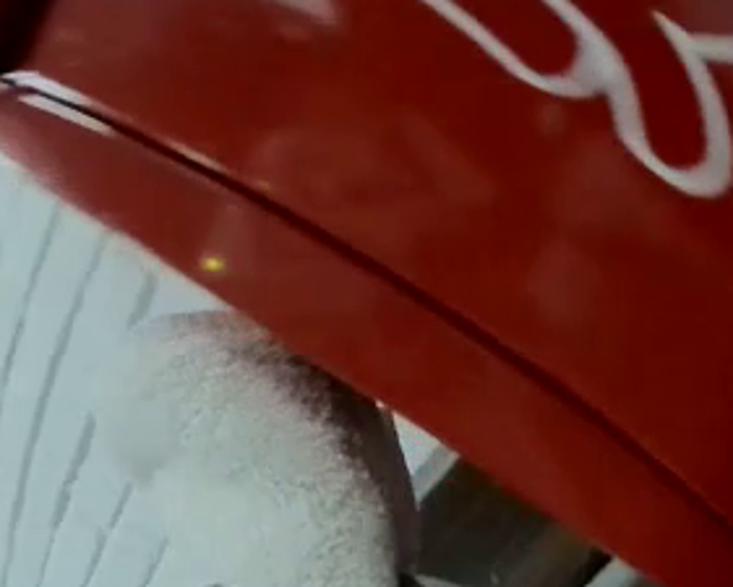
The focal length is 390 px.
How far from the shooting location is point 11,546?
14.49 inches

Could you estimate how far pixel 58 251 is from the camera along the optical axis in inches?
13.30

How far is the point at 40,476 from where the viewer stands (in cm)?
35.0

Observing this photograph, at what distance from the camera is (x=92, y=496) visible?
34.0cm

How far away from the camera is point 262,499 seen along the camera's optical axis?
74 mm

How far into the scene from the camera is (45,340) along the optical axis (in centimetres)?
34.2

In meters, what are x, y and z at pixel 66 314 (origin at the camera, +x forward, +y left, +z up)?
(0.337, 0.298, -0.008)

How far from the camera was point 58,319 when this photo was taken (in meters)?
0.338

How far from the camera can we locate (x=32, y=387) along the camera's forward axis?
34.6cm

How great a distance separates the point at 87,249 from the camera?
0.333 meters
